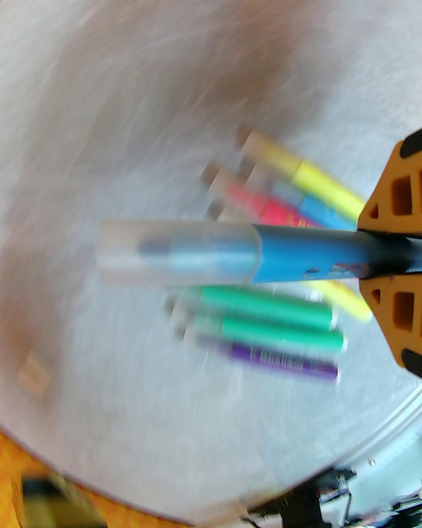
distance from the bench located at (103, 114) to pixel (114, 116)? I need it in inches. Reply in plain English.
My estimate is 0.4 inches.
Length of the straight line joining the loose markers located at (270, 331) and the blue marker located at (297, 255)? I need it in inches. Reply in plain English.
Just about 5.2 inches.
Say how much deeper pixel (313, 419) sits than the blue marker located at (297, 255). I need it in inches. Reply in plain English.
6.3 inches behind.
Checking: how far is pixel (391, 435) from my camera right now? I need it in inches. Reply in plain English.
Its depth is about 9.6 inches.
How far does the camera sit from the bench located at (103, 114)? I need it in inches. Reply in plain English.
Approximately 6.3 inches.
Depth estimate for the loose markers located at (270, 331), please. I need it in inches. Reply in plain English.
7.5 inches from the camera.
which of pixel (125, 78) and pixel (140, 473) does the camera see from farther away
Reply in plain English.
Pixel (140, 473) is farther.
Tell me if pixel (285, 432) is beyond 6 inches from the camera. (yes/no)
yes
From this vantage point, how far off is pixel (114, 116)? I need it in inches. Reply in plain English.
I'd say 6.3 inches.
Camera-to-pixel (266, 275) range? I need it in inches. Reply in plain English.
That's 2.7 inches.
